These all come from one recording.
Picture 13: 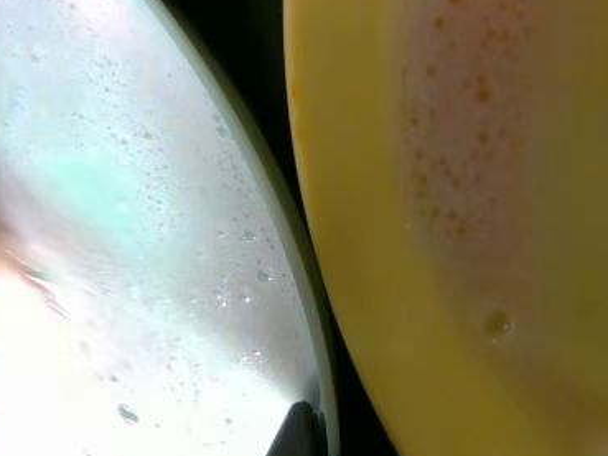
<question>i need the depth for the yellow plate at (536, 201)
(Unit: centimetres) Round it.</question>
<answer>7 cm.</answer>
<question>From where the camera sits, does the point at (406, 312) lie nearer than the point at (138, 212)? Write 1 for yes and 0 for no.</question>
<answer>1</answer>
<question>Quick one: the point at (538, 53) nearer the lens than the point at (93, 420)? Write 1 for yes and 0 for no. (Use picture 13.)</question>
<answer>1</answer>
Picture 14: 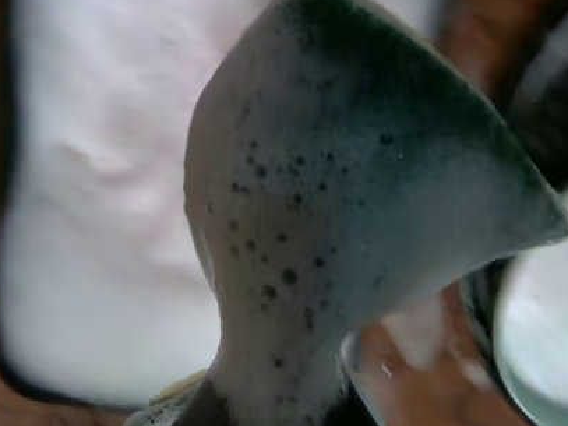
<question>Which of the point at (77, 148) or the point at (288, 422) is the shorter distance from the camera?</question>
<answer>The point at (288, 422).</answer>
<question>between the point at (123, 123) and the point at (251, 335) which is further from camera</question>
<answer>The point at (123, 123).</answer>
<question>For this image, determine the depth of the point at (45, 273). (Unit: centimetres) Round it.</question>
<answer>22 cm.</answer>
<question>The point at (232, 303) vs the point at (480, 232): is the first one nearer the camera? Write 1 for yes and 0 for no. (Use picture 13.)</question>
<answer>0</answer>
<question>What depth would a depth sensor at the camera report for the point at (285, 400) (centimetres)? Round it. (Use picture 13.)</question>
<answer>9 cm.</answer>
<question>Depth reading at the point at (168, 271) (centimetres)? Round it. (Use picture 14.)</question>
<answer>22 cm.</answer>
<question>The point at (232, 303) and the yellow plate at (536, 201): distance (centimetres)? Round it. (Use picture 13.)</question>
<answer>5 cm.</answer>
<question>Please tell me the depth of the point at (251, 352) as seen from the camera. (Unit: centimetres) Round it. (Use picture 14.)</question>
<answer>7 cm.</answer>
